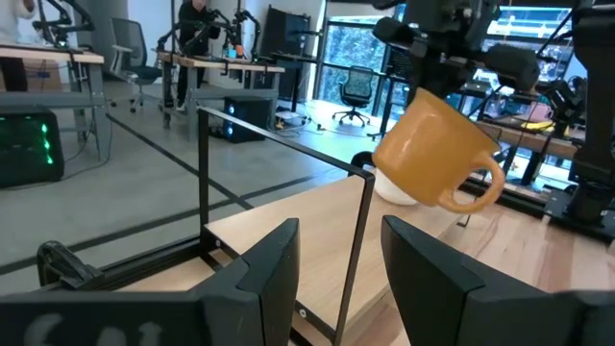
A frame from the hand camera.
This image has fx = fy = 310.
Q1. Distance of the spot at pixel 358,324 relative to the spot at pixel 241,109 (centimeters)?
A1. Approximately 332.0 centimeters.

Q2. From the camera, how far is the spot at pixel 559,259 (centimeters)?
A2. Around 49.2 centimeters.

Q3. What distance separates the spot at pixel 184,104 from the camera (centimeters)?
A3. Depth: 356.9 centimeters.

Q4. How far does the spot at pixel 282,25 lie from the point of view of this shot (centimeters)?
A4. 367.7 centimeters or so.

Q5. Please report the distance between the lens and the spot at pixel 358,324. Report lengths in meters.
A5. Maybe 0.291 meters.

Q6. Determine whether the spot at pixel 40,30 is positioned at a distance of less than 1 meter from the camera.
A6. No.

